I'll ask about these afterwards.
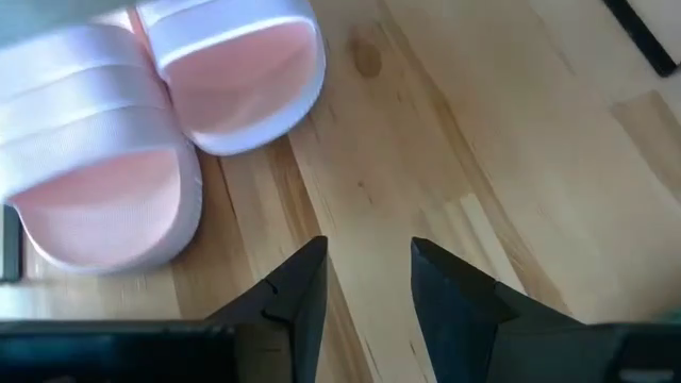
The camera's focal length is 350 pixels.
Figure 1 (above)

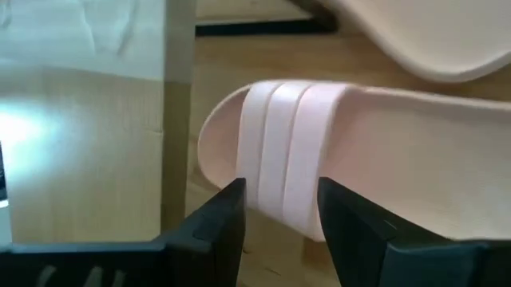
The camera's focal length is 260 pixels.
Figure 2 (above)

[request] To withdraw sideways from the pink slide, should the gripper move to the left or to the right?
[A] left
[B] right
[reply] [A] left
